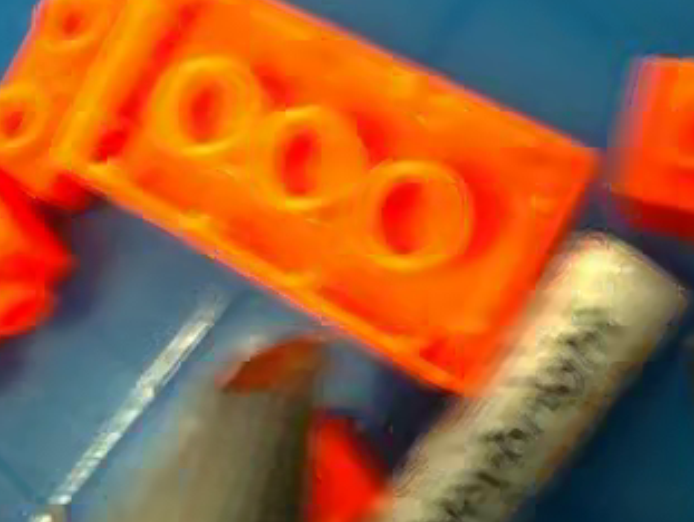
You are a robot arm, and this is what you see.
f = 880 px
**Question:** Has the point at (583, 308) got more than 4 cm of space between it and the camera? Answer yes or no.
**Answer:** Yes

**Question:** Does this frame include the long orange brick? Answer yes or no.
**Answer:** Yes

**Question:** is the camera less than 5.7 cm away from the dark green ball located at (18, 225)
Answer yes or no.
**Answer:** Can't see any dark green ball

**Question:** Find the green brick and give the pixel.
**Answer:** Not in the image

